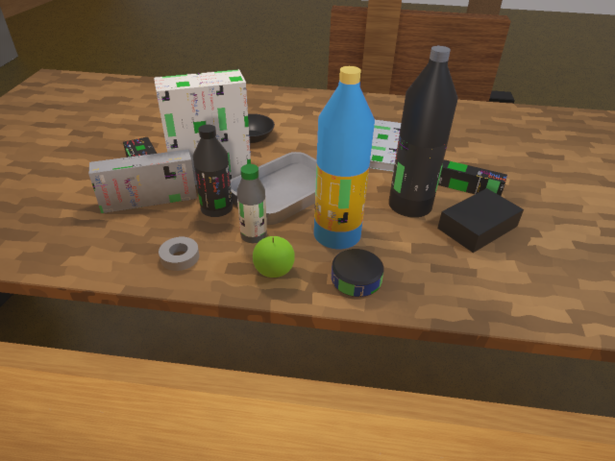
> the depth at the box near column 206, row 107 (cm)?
91.5 cm.
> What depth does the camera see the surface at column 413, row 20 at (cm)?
192.5 cm.
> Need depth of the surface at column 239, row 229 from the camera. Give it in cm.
90.7 cm.
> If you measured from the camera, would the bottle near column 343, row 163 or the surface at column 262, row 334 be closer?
The bottle near column 343, row 163.
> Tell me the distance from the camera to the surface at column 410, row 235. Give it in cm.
90.3 cm.
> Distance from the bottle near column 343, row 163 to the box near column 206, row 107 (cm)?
32.2 cm.
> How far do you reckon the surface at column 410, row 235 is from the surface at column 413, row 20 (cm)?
134.5 cm.
